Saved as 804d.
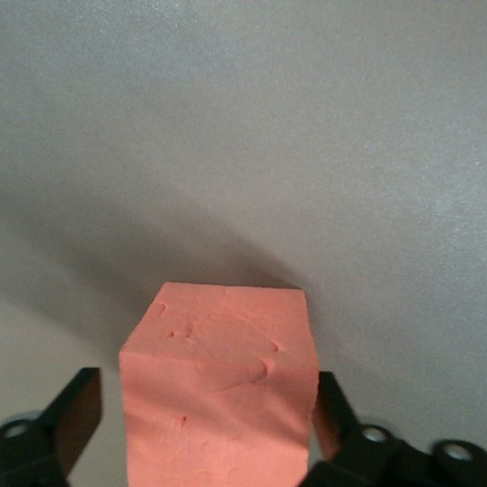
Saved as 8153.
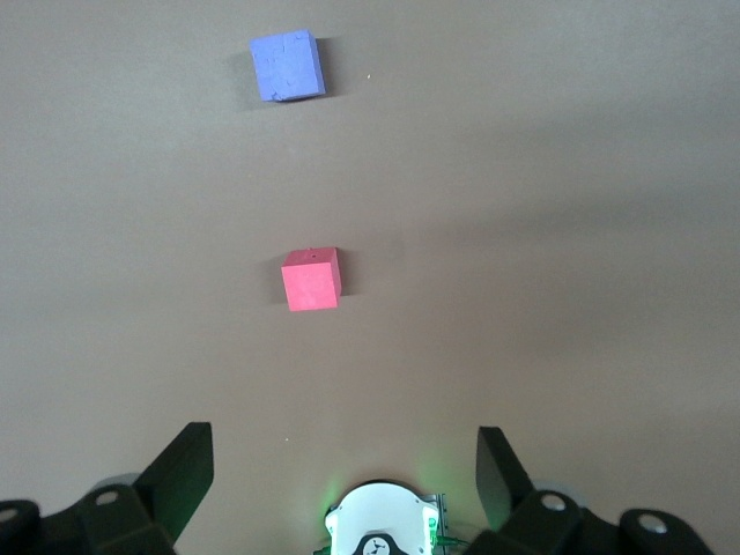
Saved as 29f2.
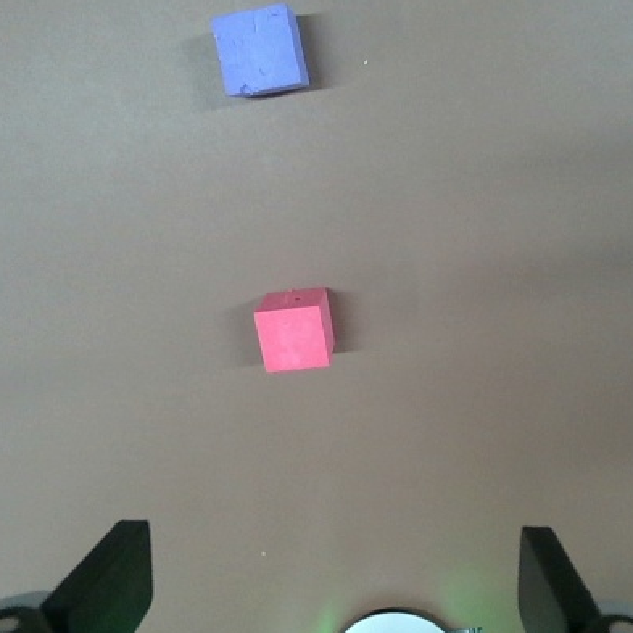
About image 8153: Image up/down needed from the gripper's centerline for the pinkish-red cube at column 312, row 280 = up
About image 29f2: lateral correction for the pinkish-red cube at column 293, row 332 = left
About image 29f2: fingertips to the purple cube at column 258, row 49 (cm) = 44
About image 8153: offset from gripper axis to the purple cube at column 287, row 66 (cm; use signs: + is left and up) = [+8, +26]
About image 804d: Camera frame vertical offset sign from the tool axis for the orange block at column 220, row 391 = up
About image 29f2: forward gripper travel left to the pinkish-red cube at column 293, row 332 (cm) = 40
